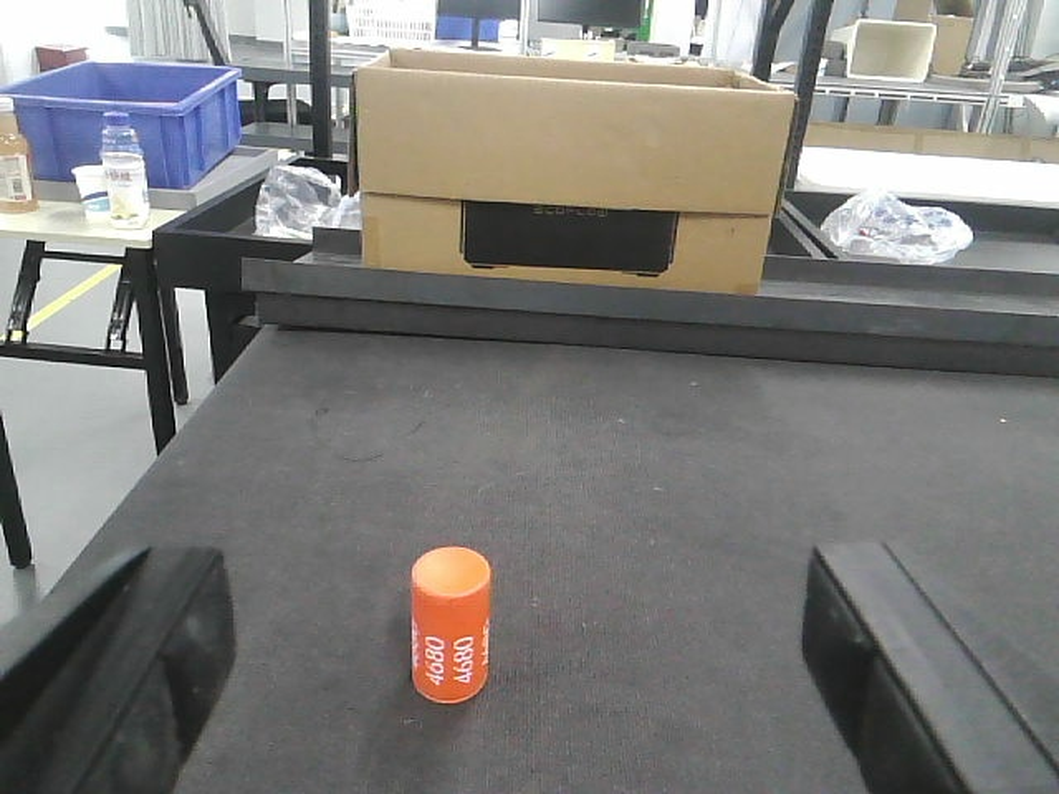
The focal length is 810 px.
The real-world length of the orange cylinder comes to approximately 9 cm.
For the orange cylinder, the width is 4 cm.
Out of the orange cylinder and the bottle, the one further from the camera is the bottle.
